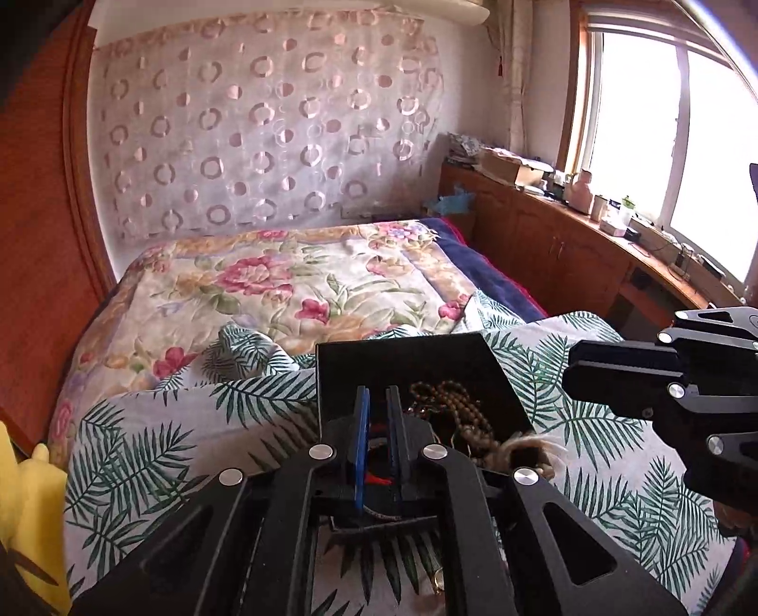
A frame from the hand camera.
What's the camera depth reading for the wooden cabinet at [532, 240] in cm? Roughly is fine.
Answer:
From the lens, the wooden cabinet at [532, 240] is about 136 cm away.
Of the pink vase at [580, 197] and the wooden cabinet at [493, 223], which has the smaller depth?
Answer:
Of the wooden cabinet at [493, 223] and the pink vase at [580, 197], the one nearer the lens is the pink vase.
